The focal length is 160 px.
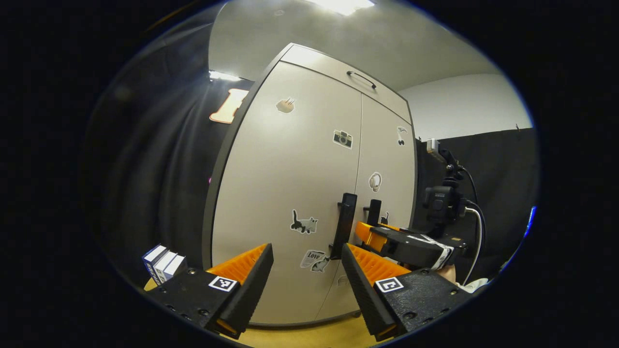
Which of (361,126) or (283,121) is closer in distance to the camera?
(283,121)

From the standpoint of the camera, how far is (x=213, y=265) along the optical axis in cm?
18.7

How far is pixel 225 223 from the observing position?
0.212m

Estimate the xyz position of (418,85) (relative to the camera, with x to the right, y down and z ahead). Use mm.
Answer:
(1381, -1287, 1252)

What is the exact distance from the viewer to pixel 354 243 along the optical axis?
0.297 m

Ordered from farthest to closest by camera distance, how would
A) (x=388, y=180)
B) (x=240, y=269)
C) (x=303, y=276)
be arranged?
(x=388, y=180) → (x=303, y=276) → (x=240, y=269)

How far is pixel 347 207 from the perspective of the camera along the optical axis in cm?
26.1

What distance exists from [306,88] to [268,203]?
0.287 meters

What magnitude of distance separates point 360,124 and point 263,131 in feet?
0.747

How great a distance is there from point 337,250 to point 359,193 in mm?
140

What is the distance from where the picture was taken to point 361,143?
0.333 m

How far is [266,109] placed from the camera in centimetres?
26.0

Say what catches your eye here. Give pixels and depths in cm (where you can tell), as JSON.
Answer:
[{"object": "bright light panel", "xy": [340, 5]}, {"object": "double-door shoe cabinet", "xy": [309, 194], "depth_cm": 27.4}, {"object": "cat sticker", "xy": [303, 223], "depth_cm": 26.3}, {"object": "yellowish floor", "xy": [309, 336]}, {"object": "white wall", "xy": [464, 104]}, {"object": "stand", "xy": [442, 200]}]

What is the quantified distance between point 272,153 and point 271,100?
0.414 feet

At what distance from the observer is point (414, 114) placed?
131.9 cm

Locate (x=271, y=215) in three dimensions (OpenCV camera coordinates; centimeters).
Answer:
(-6.2, 7.6, 24.4)

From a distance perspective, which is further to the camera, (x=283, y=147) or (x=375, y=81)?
(x=375, y=81)

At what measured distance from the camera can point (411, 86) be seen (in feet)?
4.369
